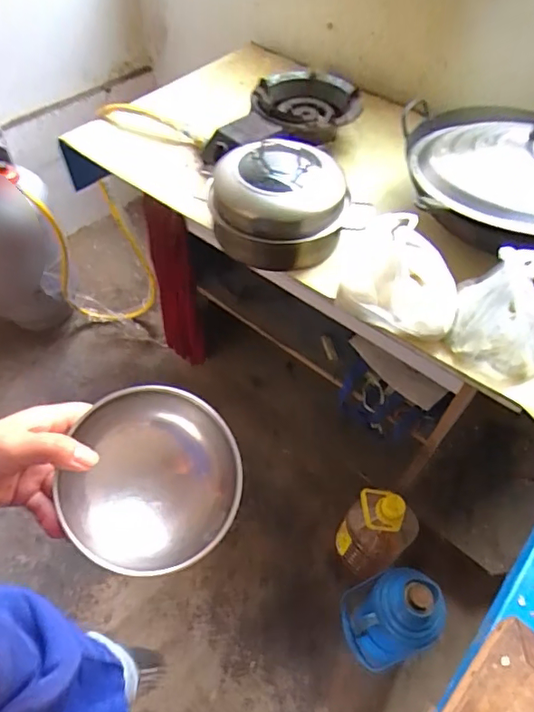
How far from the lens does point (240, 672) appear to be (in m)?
1.152

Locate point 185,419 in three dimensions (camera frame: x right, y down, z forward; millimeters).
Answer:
(-69, 54, 427)

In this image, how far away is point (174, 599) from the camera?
125.2cm

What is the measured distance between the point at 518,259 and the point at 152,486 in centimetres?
59.9

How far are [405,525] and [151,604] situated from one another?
0.647 meters

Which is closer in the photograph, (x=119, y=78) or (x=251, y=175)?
(x=251, y=175)

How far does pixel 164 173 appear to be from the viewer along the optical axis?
1110mm

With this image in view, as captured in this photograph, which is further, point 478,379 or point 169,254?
point 169,254

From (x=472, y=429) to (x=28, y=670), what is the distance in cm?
120.5

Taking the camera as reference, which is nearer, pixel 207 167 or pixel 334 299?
pixel 334 299

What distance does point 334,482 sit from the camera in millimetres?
1418

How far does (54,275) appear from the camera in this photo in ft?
4.846

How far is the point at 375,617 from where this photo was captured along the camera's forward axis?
0.989 meters

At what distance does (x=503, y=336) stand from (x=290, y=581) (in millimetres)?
851

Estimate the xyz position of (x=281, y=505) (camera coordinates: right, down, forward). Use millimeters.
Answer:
(39, 418, 1406)

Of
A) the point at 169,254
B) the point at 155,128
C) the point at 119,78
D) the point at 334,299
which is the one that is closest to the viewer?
the point at 334,299

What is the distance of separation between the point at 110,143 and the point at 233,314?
490 mm

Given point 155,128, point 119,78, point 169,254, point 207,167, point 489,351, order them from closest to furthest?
point 489,351 → point 207,167 → point 155,128 → point 169,254 → point 119,78

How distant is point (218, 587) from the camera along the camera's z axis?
4.191 ft

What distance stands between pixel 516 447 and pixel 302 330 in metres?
0.670

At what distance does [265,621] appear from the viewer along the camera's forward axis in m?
1.225

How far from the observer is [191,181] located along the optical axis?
1.078 m

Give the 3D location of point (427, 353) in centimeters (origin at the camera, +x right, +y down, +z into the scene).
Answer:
(27.0, -0.4, 84.7)
